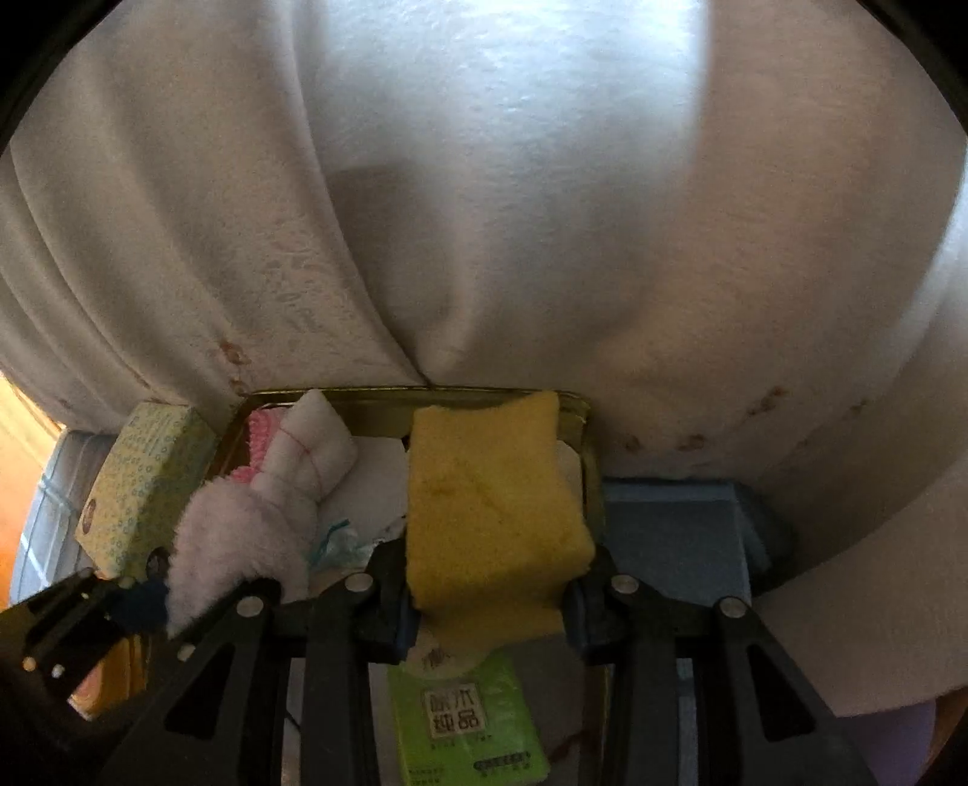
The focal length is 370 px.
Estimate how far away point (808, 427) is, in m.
0.15
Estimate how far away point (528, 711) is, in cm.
9.6
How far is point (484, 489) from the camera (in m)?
0.08
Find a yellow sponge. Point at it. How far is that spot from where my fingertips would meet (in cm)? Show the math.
Where the fingertips would meet: at (491, 519), depth ≈ 12.9 cm
Yellow sponge: at (490, 508), depth ≈ 8.0 cm
Ahead = object depth - fingertip depth = 8.0 - 12.9 = -4.9 cm
Right of the fingertips ≈ -0.1 cm
Down from the fingertips ≈ -1.6 cm
Straight-line distance = sqrt(ahead^2 + right^2 + down^2) = sqrt((-4.9)^2 + (-0.1)^2 + (-1.6)^2) = 5.2 cm
